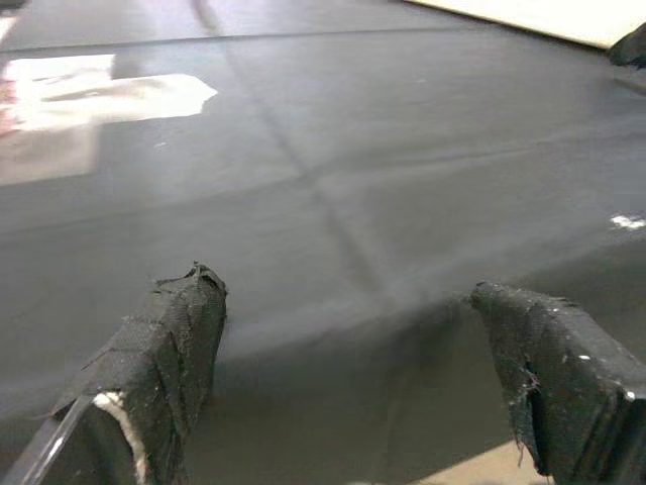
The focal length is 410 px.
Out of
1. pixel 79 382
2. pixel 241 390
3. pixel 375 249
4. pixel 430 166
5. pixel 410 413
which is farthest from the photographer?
pixel 430 166

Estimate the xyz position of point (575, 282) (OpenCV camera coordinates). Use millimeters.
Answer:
(89, 14, 143)

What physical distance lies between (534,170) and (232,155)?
14.0 centimetres

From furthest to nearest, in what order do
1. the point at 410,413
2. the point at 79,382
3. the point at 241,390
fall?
the point at 410,413, the point at 241,390, the point at 79,382

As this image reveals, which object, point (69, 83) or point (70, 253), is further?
point (69, 83)

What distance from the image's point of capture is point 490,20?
0.376 metres

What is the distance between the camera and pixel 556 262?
0.144m

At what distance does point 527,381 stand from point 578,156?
0.164 meters

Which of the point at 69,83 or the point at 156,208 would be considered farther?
the point at 69,83

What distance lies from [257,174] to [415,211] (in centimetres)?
6.9

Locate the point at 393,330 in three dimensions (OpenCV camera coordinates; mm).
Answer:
(21, 26, 121)

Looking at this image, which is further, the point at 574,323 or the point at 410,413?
the point at 410,413

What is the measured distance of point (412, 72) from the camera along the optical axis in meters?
0.280

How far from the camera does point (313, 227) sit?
0.498 ft

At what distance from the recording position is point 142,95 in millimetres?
234

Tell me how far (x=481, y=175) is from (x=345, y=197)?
6.6 centimetres

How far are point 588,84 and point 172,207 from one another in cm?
27.5

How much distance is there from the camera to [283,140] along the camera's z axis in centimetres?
20.0

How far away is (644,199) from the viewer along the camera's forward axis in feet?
0.569

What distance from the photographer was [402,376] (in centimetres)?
11.5

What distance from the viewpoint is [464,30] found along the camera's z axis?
0.352 meters

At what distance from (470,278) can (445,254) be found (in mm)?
13

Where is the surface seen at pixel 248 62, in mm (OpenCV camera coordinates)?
(-50, -124, 280)
